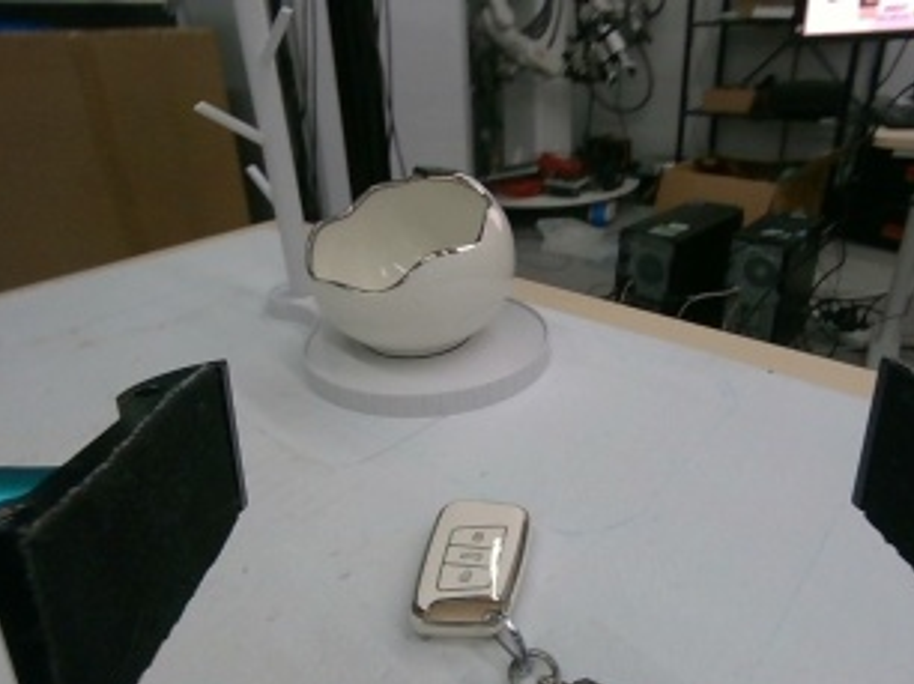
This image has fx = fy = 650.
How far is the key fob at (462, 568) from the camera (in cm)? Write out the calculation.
True size: about 3.7 cm
Edge pixels: (425, 560), (519, 581)
Apparent size = sqrt((519 - 425)^2 + (581 - 560)^2) = 96 px
Depth = focal length * true size / apparent size = 650 * 3.7 / 96 = 25.1 cm
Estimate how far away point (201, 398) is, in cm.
8.6
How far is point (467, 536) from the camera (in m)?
0.267
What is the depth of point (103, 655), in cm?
6.3
